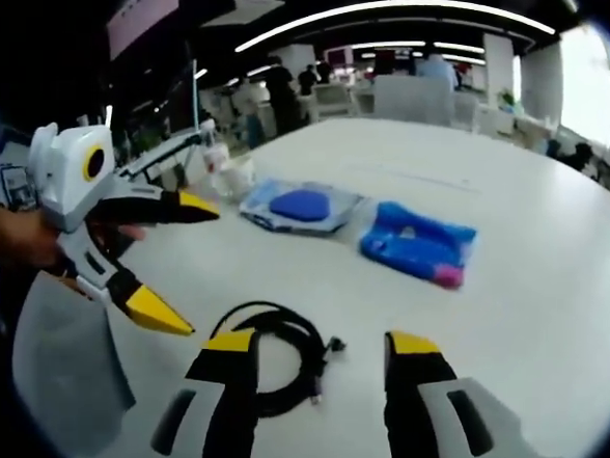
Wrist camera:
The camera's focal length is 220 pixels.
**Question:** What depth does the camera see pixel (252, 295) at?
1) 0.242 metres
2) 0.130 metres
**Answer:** 1) 0.242 metres

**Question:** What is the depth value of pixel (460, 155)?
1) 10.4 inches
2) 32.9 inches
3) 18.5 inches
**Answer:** 3) 18.5 inches

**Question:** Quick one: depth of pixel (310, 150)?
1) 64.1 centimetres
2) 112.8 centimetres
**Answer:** 1) 64.1 centimetres

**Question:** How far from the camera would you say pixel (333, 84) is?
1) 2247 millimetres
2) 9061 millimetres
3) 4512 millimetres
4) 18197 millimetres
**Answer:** 1) 2247 millimetres

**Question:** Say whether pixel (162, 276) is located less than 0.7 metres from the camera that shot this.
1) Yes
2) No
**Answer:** 1) Yes

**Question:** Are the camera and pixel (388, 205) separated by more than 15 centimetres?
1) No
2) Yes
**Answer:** 2) Yes

